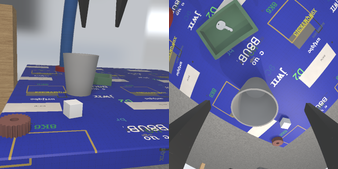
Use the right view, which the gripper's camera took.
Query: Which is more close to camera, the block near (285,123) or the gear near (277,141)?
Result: the block
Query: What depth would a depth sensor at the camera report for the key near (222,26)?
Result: 8.9 inches
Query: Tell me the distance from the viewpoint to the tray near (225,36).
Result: 9.4 inches
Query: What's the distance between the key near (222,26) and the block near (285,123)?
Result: 12.8 inches
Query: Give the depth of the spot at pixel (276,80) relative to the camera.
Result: 11.0 inches
